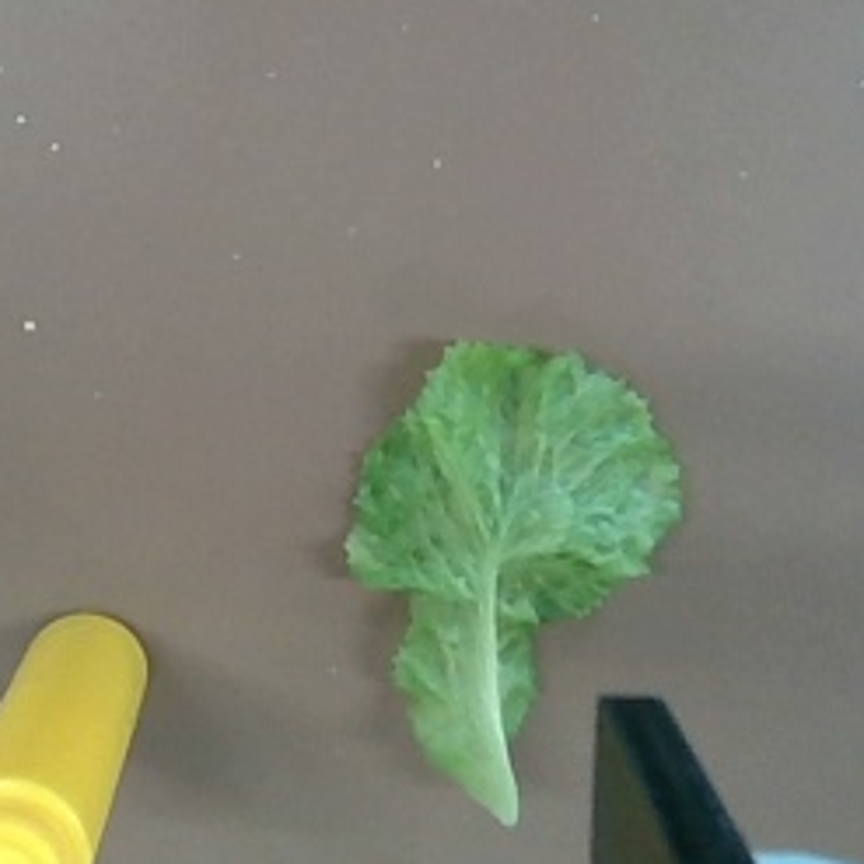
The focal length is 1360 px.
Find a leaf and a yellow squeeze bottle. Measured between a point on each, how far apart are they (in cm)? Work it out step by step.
Leaf: at (519, 491), depth ≈ 49.5 cm
Yellow squeeze bottle: at (22, 820), depth ≈ 37.5 cm
Gap across the image ≈ 17.2 cm
Depth gap = 49.5 − 37.5 = 12.0 cm
Total distance = √(gap across the image² + depth gap²) = √(17.2² + 12.0²) = 21.0 cm
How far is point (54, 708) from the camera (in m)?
0.436
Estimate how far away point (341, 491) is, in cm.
51.6
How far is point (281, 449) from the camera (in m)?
0.514
